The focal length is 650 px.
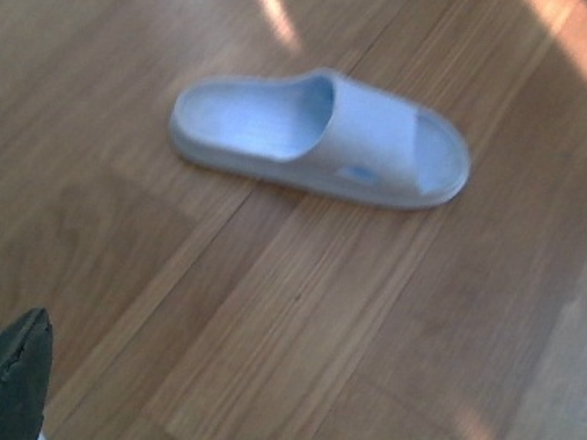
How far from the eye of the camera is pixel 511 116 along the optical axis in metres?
0.602

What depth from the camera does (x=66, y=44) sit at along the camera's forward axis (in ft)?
2.009

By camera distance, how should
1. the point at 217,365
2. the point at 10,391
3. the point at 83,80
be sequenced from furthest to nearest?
the point at 83,80 > the point at 217,365 > the point at 10,391

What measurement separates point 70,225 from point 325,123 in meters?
0.222

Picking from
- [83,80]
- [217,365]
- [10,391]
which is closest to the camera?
[10,391]

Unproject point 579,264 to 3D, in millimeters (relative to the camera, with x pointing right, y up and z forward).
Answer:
(230, -36, 533)

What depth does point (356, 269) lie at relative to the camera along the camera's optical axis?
0.517 metres

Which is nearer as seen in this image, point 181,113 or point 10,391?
point 10,391

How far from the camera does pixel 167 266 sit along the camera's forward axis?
50.5 cm

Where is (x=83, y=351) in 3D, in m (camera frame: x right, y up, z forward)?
(-0.152, -0.095, 0.470)

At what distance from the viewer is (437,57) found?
0.628 meters

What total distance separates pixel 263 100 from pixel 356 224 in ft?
0.440

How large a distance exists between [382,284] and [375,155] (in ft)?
0.330

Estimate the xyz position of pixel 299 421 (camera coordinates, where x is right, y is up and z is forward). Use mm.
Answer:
(4, -140, 459)

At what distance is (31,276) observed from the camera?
19.48 inches

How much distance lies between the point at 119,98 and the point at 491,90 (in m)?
0.347

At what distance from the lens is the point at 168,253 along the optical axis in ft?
1.676

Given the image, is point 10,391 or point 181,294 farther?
point 181,294

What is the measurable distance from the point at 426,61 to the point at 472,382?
307 millimetres

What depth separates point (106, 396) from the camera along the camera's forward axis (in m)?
0.455

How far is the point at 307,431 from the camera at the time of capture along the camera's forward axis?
456mm

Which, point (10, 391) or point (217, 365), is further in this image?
point (217, 365)

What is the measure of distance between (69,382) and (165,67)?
0.981 feet
